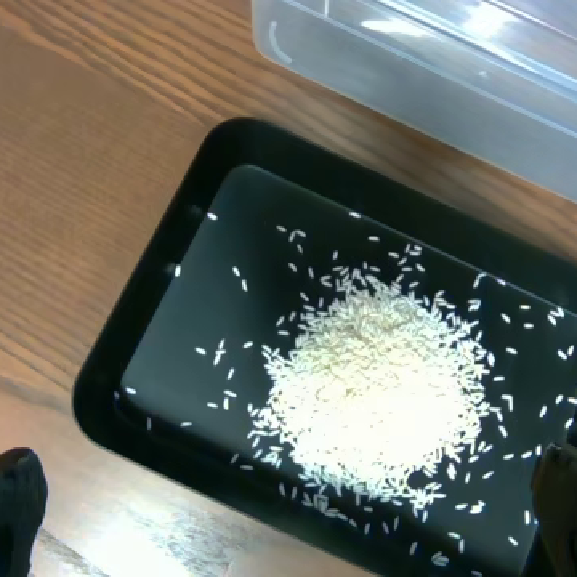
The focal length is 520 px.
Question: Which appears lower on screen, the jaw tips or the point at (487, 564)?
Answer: the point at (487, 564)

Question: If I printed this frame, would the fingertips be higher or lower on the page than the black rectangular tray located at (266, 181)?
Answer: lower

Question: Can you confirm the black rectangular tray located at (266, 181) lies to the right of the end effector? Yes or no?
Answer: no

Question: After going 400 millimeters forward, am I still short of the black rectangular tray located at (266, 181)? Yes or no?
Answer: no

